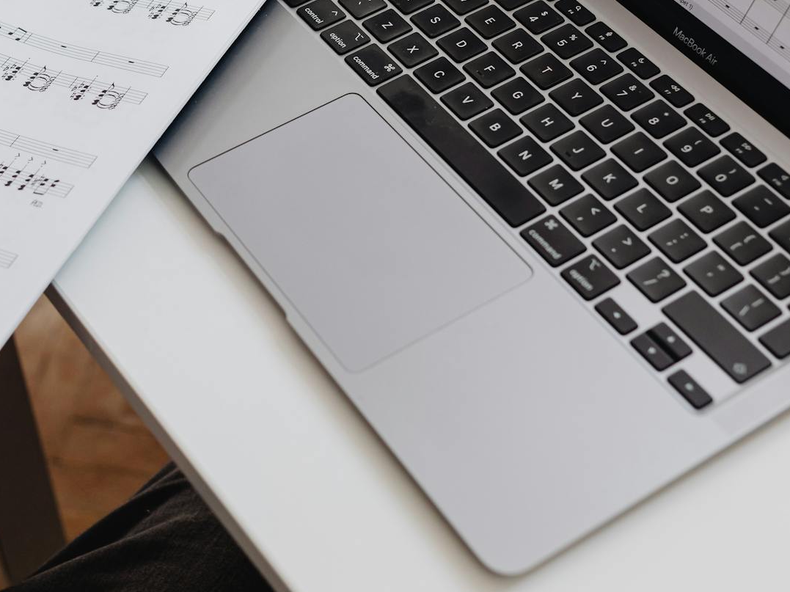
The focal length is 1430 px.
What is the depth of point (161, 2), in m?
0.641
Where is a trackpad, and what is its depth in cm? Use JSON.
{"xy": [357, 229], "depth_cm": 55.8}
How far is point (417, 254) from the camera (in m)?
0.552
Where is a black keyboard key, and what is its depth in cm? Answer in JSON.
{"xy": [462, 151], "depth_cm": 58.3}
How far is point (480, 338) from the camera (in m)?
0.527
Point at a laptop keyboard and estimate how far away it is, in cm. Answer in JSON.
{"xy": [590, 148], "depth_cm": 58.2}
